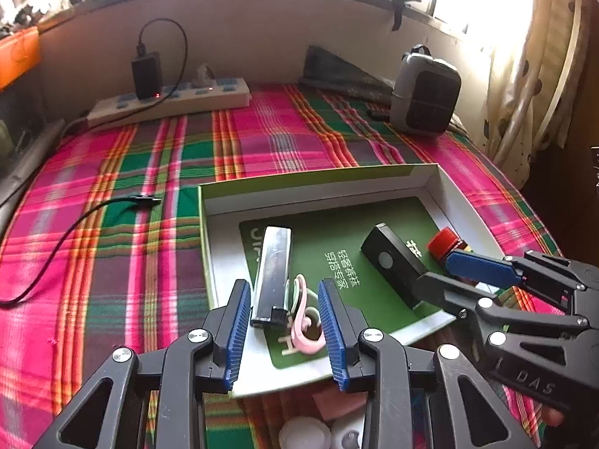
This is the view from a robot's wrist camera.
Which has more distance from the camera: the power strip or the shallow box?
Answer: the power strip
Do you know how wide the silver bar is, in centimetres?
Answer: approx. 2.1 centimetres
Measure the straight-line distance from the shallow box seen at x=446, y=187 to the pink clip seen at x=304, y=323. Measure in centimetres.
Answer: approx. 20.7 centimetres
Check which of the red-capped jar and the grey heater is farther from the camera.
Answer: the grey heater
